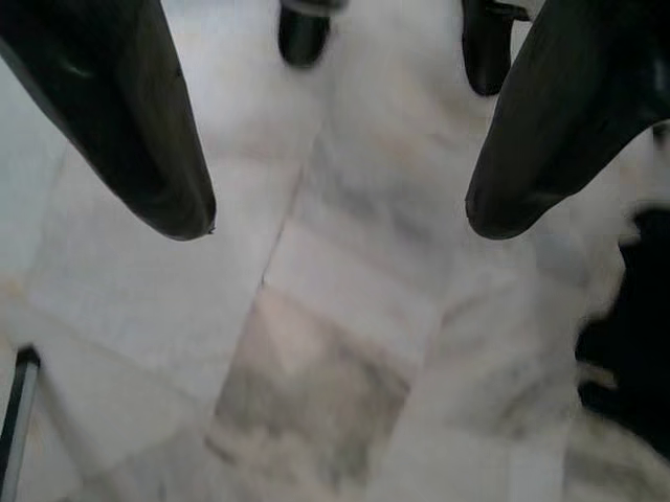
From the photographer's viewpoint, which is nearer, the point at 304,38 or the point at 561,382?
the point at 304,38

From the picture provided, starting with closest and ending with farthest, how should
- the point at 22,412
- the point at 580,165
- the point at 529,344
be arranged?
the point at 580,165, the point at 22,412, the point at 529,344

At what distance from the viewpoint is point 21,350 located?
614 mm

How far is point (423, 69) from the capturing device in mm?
620

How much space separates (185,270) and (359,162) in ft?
1.016

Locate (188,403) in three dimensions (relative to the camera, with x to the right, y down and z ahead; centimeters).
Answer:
(-23.9, 23.7, 67.0)

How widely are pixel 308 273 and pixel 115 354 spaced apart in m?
0.322

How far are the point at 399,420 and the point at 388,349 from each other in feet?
0.476

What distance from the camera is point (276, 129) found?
60.7 cm

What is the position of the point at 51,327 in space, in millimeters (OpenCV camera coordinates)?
(-427, 107, 617)

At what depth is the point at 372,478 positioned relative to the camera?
2.505ft

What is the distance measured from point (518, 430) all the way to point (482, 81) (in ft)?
2.161

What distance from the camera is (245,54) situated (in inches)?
22.80

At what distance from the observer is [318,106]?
23.96 inches

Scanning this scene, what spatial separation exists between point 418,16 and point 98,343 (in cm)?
68.3

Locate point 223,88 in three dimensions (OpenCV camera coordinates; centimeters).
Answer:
(-16.0, -23.6, 58.4)

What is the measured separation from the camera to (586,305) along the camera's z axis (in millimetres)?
803

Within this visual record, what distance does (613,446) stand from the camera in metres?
0.858

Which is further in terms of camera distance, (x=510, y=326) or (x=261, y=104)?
(x=510, y=326)

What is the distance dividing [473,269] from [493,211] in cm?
64.4

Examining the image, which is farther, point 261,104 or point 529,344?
point 529,344

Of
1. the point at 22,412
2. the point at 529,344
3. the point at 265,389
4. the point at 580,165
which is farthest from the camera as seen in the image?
the point at 529,344

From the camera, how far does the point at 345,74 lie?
1.986 feet
